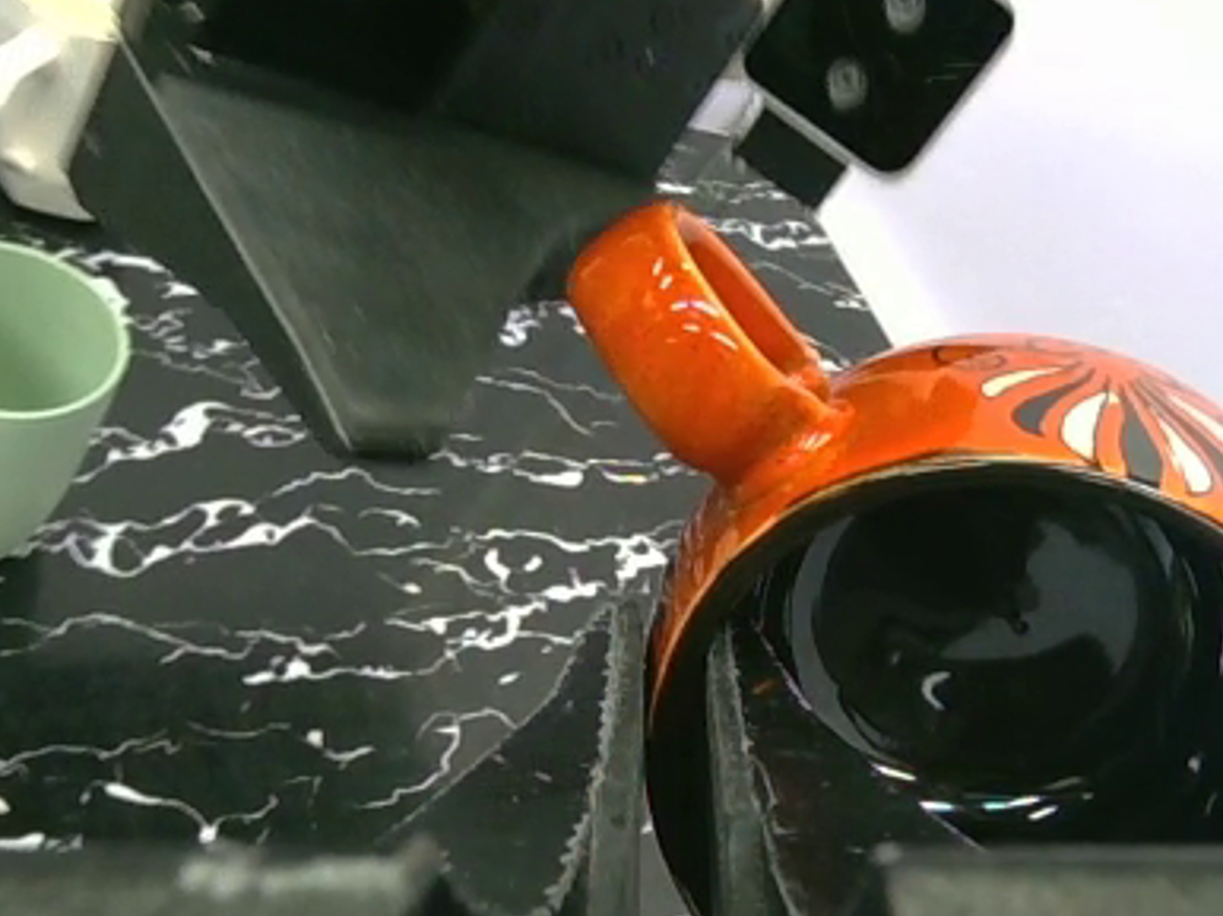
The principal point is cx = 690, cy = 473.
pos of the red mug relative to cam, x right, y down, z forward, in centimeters (4.0, 1.0, 15.6)
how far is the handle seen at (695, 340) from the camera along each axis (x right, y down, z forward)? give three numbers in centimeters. (0.0, -1.3, 12.1)
